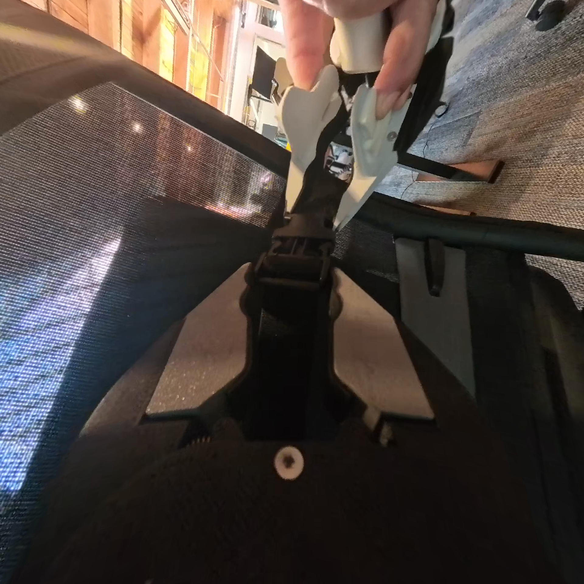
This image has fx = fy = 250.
What's the depth of the spot at (x=403, y=90) in this frame? Roughly is fine.

About 14 centimeters from the camera.

What's the depth of the spot at (x=577, y=153) in this frame? Roughly is fine.

About 68 centimeters from the camera.

What's the depth of the spot at (x=550, y=464) in this frame? Roughly is fine.

About 23 centimeters from the camera.

What's the depth of the spot at (x=303, y=112) in this frame? Roughly is fine.

About 16 centimeters from the camera.

What's the depth of the spot at (x=522, y=373) in this frame? Roughly is fine.

About 25 centimeters from the camera.

What's the depth of the spot at (x=502, y=37) in this frame? Roughly is fine.

About 104 centimeters from the camera.

camera to the spot at (x=310, y=315) distance pls
Roughly is fine.

The spot at (x=310, y=315) sits about 13 centimeters away.

